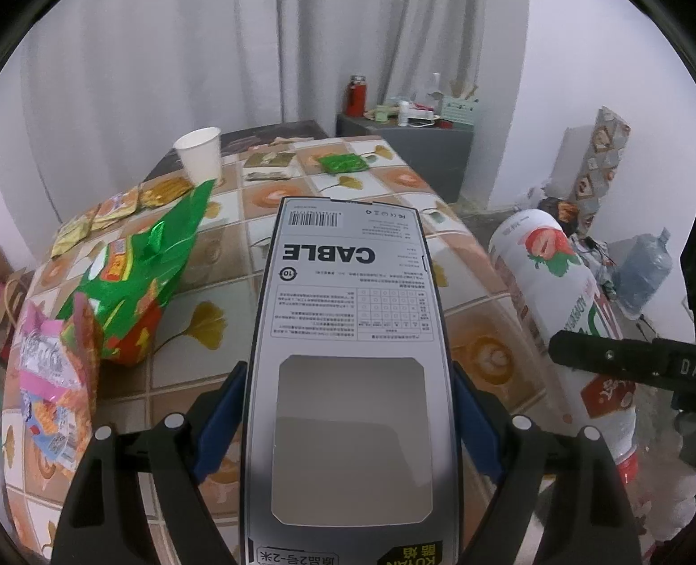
### How far is the green snack bag at (138,272) from where the picture was taken? I need it in m. Roughly is fine.
about 0.22 meters

### Along the viewing direction, how far away is the small green packet at (342,164)? I need it in m. Roughly is fine.
about 0.38 meters

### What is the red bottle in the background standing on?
a grey cabinet

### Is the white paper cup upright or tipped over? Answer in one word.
upright

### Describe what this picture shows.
A gripper holds a cable box with a blank window over a patterned table with snack packets and a cup, while another gripper at the right holds a bottle with strawberries on its label.

### Please tell me the depth of the tiled table at (478,316) as seen from the camera. I need it in m. Roughly is fine.
about 0.21 meters

